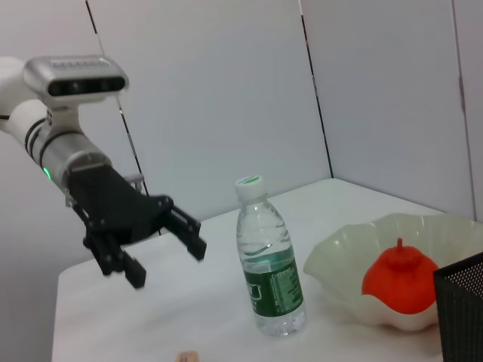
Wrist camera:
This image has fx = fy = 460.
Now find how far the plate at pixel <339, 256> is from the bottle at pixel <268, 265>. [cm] 14.4 centimeters
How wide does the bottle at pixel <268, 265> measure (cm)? 5.9 centimeters
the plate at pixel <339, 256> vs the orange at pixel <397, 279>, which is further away the plate
